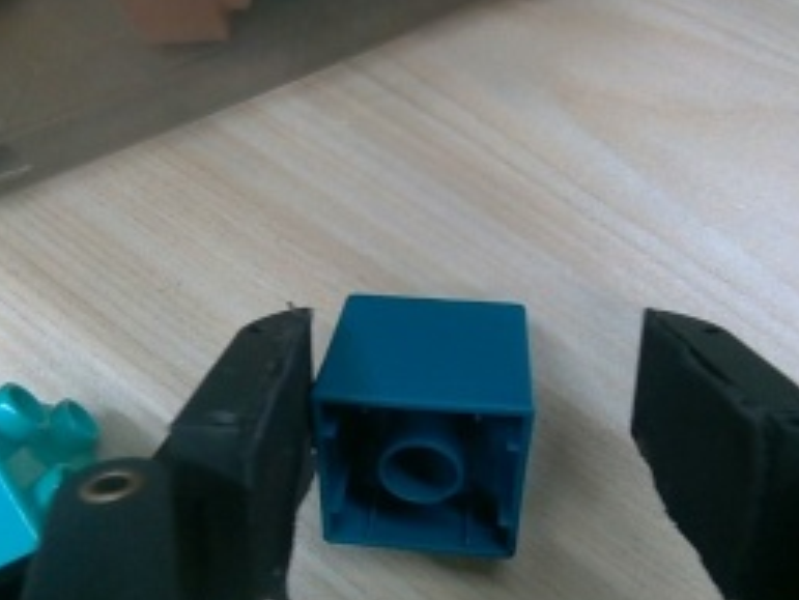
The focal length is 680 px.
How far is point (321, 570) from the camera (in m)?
0.12
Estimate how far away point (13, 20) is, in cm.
11.9
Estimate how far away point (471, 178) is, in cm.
13.8
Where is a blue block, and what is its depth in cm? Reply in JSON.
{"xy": [421, 399], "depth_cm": 8.4}
